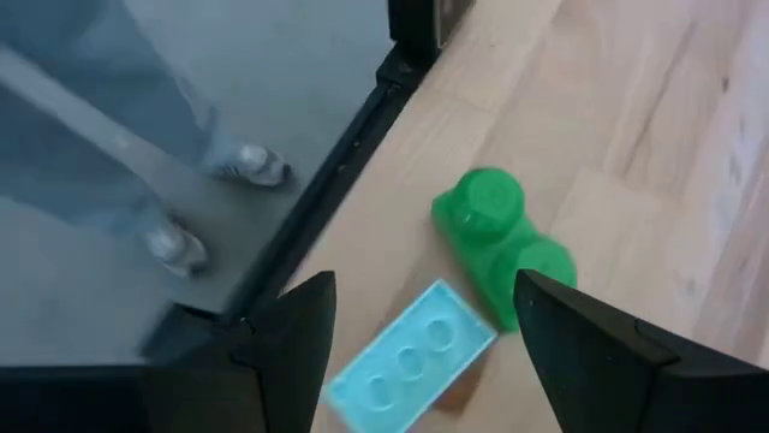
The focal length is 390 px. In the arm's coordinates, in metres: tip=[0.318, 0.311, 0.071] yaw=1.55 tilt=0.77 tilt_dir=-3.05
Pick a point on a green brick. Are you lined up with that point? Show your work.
Green brick: at (499, 241)
Going straight down, the gripper lands at: (427, 315)
Error right in the picture ≈ 0.027 m
Error up in the picture ≈ 0.025 m
Picture right, in the arm's axes = (cos(yaw), sin(yaw)) = (cos(1.55), sin(1.55)) = (0.021, 1.000)
Picture up, in the arm's axes = (-sin(yaw), cos(yaw)) = (-1.000, 0.021)
Move = error right · picture right + error up · picture up = 0.027 · (0.021, 1.000) + 0.025 · (-1.000, 0.021) = (-0.024, 0.028) m
Goal = tip + move = (0.318, 0.311) + (-0.024, 0.028) = (0.294, 0.339) m
Length of the move = √((-0.024)² + 0.028²) = 0.037 m
Lined up (within 0.02 m)? 0.037 ≥ 0.02, so no
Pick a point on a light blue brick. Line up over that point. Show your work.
Light blue brick: at (409, 360)
Going straight down, the gripper lands at: (427, 315)
Error right in the picture ≈ -0.008 m
Error up in the picture ≈ -0.016 m
Picture right, in the arm's axes = (cos(yaw), sin(yaw)) = (cos(1.55), sin(1.55)) = (0.021, 1.000)
Picture up, in the arm's axes = (-sin(yaw), cos(yaw)) = (-1.000, 0.021)
Move = error right · picture right + error up · picture up = -0.008 · (0.021, 1.000) + (-0.016) · (-1.000, 0.021) = (0.016, -0.008) m
Goal = tip + move = (0.318, 0.311) + (0.016, -0.008) = (0.334, 0.303) m
Length of the move = √(0.016² + (-0.008)²) = 0.018 m
Lined up already (within 0.02 m)? 0.018 < 0.02, so yes
